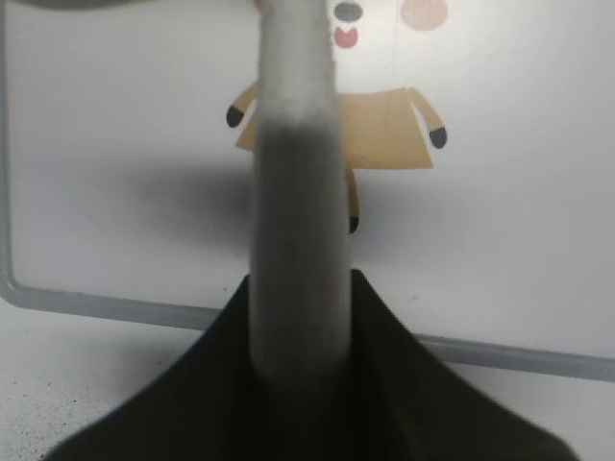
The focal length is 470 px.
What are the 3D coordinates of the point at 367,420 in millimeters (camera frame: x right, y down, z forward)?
(10, 35, 80)

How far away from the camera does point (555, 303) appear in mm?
142

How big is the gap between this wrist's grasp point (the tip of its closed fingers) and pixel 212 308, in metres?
0.05

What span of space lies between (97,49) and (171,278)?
0.243 ft

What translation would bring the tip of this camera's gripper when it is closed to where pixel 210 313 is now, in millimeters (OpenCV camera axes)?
(-32, 8, 36)

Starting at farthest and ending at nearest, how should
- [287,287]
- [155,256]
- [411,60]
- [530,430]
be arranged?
[155,256] > [411,60] > [287,287] > [530,430]

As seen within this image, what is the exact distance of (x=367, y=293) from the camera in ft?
0.34

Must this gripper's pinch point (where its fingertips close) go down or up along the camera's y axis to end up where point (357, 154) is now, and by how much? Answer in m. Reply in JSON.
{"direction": "up", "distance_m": 0.043}

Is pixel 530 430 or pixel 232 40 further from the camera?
pixel 232 40

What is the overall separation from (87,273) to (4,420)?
0.254ft

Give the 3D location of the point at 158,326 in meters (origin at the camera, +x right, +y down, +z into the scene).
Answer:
(-0.053, 0.040, 0.166)

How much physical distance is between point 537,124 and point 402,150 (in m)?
0.04

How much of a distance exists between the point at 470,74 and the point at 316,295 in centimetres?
8.3

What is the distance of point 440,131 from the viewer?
0.445 ft

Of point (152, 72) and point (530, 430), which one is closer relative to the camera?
point (530, 430)

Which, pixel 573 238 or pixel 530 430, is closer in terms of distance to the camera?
pixel 530 430

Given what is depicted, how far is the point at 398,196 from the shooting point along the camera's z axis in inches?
5.55

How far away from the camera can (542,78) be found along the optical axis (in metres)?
0.13

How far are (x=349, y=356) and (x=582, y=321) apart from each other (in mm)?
91

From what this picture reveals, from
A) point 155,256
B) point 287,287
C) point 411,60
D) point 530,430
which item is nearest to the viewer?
point 530,430

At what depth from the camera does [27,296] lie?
0.535 ft

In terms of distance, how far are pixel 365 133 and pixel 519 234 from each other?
5.4 cm

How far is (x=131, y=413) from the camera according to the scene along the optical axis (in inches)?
2.57

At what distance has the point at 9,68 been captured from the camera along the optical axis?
14.8cm

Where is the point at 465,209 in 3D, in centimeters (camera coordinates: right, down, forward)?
(4.6, -0.1, 14.0)

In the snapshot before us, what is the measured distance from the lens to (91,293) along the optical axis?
161 millimetres

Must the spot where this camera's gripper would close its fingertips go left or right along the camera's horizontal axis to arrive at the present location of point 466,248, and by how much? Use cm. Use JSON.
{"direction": "right", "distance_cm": 4.8}
